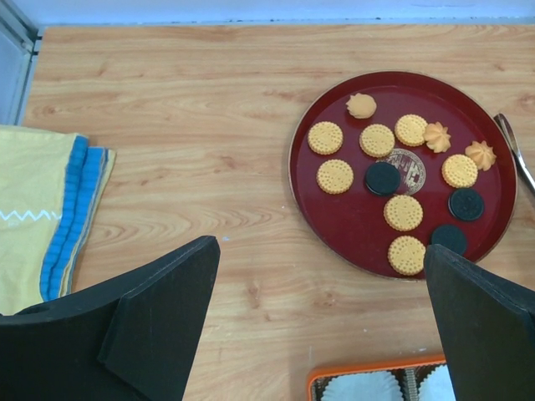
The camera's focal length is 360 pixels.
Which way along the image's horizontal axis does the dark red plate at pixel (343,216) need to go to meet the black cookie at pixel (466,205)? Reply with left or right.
Right

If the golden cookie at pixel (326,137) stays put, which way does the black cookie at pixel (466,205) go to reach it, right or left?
Left

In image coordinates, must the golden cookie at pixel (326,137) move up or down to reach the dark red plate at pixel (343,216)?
Down

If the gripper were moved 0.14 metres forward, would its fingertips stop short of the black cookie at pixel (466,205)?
Yes

